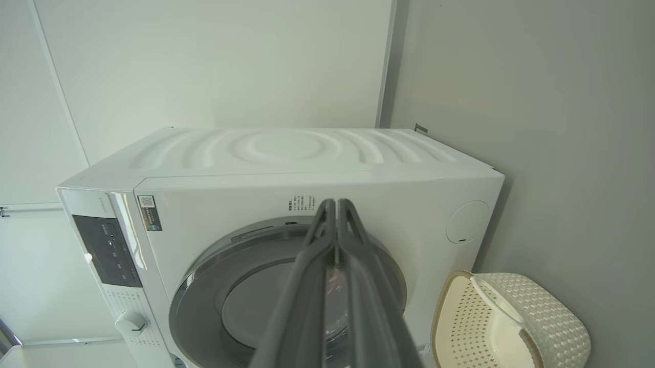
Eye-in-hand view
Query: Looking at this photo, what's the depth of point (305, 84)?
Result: Roughly 35.1 inches from the viewpoint.
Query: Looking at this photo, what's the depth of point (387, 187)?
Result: Roughly 16.2 inches from the viewpoint.
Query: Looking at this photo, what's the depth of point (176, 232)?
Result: Roughly 16.1 inches from the viewpoint.
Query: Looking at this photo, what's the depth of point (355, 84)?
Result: Roughly 36.0 inches from the viewpoint.
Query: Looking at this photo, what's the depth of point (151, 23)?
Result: Roughly 28.9 inches from the viewpoint.
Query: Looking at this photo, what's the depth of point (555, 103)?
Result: Roughly 15.1 inches from the viewpoint.
